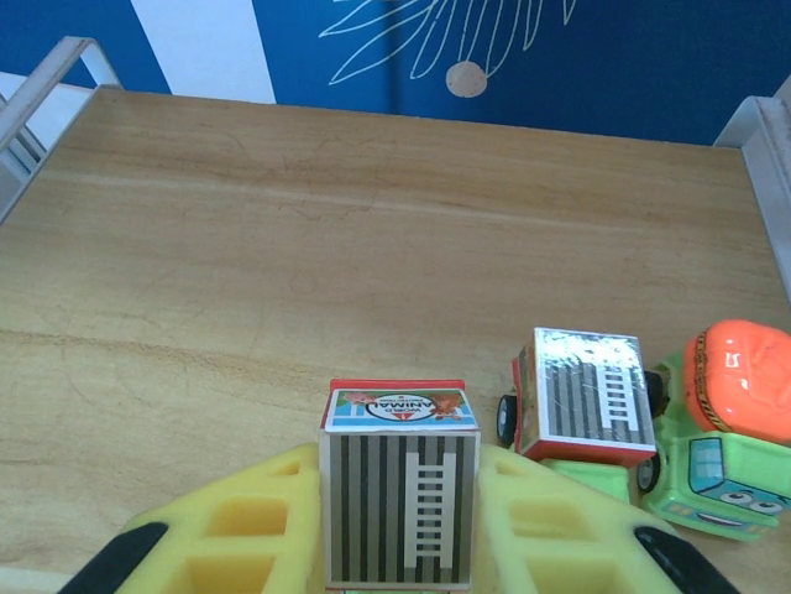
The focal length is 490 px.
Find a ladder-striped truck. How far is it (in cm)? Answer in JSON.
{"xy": [398, 483], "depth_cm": 7.6}
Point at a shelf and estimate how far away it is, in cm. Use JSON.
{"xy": [247, 249], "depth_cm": 17.7}
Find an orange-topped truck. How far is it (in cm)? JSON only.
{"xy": [728, 433], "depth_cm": 11.2}
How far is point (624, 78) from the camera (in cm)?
37.6
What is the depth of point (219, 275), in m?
0.17
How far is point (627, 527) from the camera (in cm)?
6.2
